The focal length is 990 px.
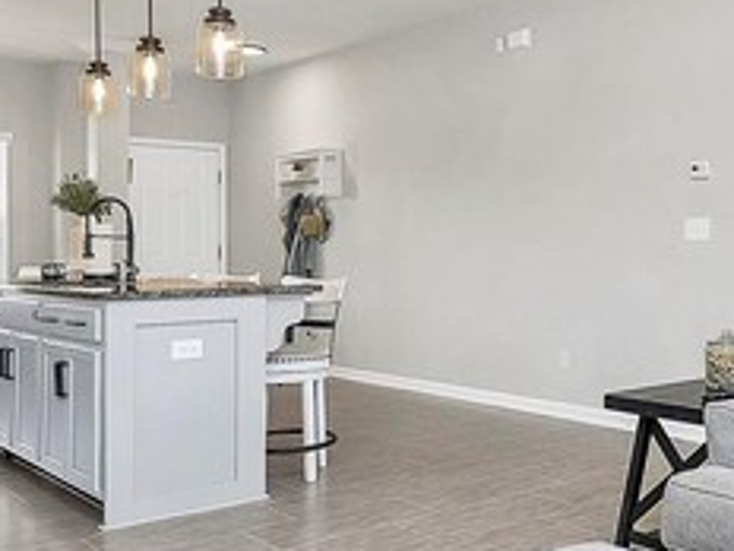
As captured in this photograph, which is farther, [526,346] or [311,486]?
[526,346]

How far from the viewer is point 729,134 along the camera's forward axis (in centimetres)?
511

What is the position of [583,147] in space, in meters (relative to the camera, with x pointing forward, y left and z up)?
(6.12, -1.37, 0.81)

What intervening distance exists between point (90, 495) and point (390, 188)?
13.7 feet

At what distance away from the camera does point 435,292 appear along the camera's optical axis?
24.7ft

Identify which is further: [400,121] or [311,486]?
[400,121]

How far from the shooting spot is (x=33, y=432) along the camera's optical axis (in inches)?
193

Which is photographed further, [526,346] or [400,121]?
[400,121]

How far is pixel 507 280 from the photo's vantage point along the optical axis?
22.2 ft

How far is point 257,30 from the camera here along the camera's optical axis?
319 inches

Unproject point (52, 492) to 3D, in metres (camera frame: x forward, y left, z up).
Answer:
(4.82, 1.33, -0.96)

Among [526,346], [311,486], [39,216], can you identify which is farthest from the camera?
[39,216]

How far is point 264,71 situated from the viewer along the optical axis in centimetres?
976

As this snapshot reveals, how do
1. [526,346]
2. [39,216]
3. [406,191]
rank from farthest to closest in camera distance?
1. [39,216]
2. [406,191]
3. [526,346]

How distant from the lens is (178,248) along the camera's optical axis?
10037mm

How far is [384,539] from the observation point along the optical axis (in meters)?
3.76

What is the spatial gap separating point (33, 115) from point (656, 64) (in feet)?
19.9

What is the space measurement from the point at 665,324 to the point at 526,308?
125cm

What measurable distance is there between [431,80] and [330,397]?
2456mm

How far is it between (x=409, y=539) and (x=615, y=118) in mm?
3162

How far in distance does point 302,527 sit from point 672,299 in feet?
8.55

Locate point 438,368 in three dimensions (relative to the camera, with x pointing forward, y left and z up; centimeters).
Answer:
(747, -56, -69)

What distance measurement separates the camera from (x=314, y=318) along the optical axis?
5.19 metres
